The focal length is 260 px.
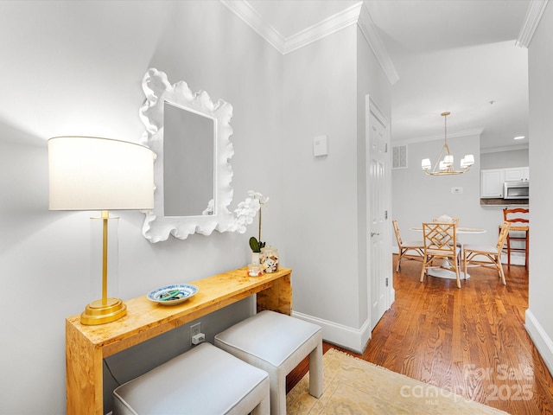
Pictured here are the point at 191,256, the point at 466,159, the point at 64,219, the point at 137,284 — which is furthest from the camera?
the point at 466,159

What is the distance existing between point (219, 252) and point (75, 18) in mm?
1430

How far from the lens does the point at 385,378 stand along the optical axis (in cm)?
173

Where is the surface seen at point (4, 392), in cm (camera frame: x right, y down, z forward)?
(-102, 70, 98)

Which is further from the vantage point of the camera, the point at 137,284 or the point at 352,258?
the point at 352,258

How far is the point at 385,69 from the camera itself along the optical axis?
288cm

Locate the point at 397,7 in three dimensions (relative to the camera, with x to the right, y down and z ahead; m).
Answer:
(0.95, -1.57, 2.04)

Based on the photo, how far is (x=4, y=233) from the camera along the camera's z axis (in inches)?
38.9

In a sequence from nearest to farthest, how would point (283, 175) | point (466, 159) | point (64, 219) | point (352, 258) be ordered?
point (64, 219) → point (352, 258) → point (283, 175) → point (466, 159)

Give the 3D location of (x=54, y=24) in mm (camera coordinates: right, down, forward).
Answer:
(-946, -777, 1104)

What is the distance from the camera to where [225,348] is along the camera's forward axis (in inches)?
55.6

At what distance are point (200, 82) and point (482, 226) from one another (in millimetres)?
6210

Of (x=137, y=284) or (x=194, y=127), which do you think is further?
(x=194, y=127)

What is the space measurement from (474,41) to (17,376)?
3937 millimetres

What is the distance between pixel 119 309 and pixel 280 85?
218cm

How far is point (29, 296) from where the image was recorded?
3.43 ft

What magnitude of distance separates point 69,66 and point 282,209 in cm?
176

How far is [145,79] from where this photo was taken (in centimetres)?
138

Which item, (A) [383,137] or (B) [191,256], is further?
(A) [383,137]

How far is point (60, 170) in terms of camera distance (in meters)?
0.92

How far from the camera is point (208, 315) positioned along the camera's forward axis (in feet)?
5.79

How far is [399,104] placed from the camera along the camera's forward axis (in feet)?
13.1

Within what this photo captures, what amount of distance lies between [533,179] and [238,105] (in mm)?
2522
